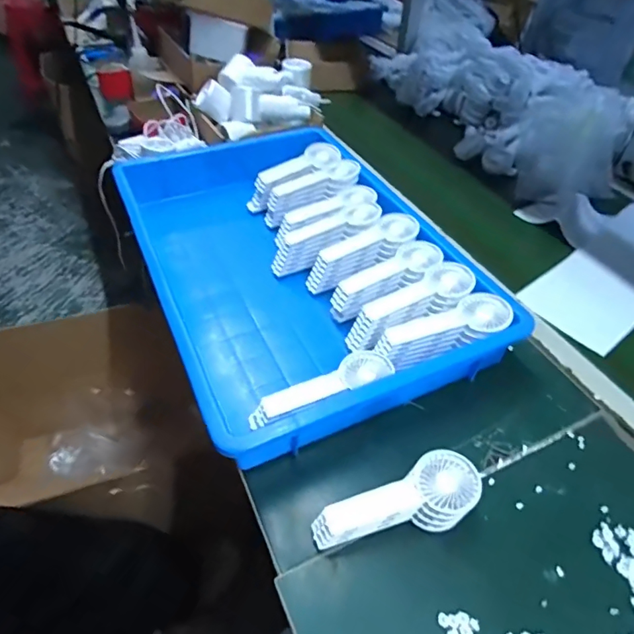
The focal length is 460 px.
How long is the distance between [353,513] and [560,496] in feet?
0.71

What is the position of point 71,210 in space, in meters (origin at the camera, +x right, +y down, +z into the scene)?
(-1.189, -0.518, 2.252)

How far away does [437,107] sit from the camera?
112.5cm

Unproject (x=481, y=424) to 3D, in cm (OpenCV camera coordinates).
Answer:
(18.1, 11.8, 51.1)

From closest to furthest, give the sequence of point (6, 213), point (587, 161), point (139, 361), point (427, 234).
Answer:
1. point (427, 234)
2. point (587, 161)
3. point (139, 361)
4. point (6, 213)

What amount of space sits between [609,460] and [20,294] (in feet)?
6.47

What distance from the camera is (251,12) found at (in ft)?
3.24

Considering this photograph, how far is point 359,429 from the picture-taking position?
518 mm

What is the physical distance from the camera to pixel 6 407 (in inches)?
45.63

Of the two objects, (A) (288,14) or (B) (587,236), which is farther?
(A) (288,14)

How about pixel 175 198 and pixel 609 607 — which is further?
pixel 175 198

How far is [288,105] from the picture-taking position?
35.16 inches

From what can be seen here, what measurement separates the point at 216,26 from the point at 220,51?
0.158 ft

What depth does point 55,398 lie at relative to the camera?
3.904 feet

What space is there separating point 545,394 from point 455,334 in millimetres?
135

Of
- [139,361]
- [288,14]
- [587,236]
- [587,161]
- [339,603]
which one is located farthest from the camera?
[288,14]

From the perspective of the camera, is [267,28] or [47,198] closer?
[267,28]

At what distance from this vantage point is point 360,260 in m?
0.63

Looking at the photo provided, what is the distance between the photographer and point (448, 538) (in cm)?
42.1

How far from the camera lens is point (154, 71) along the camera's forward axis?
1126 mm

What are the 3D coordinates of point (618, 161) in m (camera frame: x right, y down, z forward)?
(0.596, -0.308, 0.918)

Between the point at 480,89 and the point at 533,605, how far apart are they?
98.7 cm

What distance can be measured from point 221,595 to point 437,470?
83.2cm
